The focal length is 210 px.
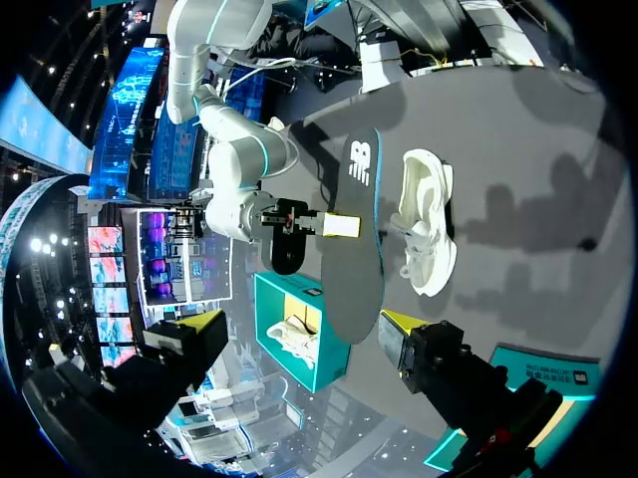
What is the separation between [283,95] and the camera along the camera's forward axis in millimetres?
2228

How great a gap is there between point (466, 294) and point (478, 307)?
0.137 feet

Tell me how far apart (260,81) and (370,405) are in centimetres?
311.0

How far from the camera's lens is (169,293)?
4.973 metres

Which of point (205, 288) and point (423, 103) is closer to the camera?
point (423, 103)

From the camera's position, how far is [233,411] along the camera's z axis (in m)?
3.937

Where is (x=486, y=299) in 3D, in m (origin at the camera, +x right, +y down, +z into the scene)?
(0.354, 0.124, 0.304)

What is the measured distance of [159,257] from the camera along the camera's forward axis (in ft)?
15.316

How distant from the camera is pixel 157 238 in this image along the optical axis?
452.5 centimetres

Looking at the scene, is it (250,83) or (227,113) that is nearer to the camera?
(227,113)

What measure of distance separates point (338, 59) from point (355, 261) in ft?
6.045

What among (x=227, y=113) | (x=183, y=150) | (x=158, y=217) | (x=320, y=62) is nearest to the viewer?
(x=227, y=113)

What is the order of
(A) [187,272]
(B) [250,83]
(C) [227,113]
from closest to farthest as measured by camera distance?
(C) [227,113] < (B) [250,83] < (A) [187,272]

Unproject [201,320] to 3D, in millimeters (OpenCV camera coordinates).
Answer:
(-53, 39, 86)

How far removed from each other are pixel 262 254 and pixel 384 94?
52.9cm

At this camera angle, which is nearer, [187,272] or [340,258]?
[340,258]

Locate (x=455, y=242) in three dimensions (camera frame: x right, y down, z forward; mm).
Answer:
(298, 9, 366)

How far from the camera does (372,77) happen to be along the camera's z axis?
0.702 metres

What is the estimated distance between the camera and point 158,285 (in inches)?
186.60

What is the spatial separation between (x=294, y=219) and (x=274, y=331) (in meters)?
0.586

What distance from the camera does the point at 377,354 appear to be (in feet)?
1.678

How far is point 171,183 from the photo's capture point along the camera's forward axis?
6.055 feet

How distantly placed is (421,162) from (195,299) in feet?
20.610
